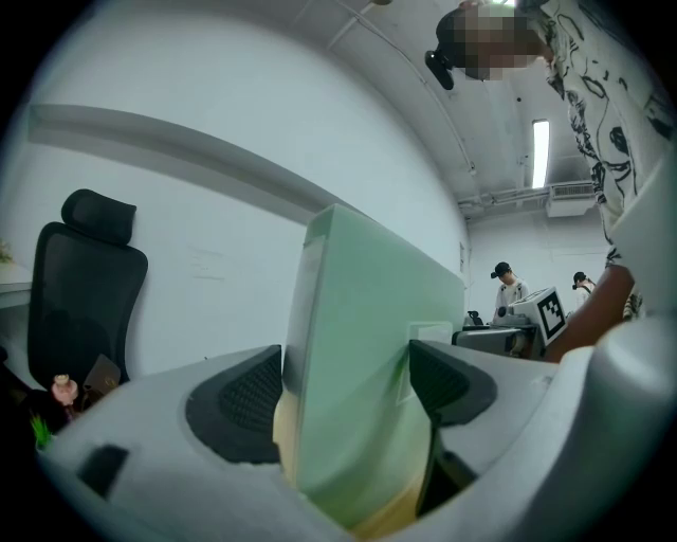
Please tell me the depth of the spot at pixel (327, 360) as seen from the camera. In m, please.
0.066 m
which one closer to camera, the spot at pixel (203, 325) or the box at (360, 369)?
The box at (360, 369)
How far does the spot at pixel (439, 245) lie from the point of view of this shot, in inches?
66.3 in
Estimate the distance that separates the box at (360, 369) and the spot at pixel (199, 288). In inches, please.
28.7 in
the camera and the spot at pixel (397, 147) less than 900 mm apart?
No
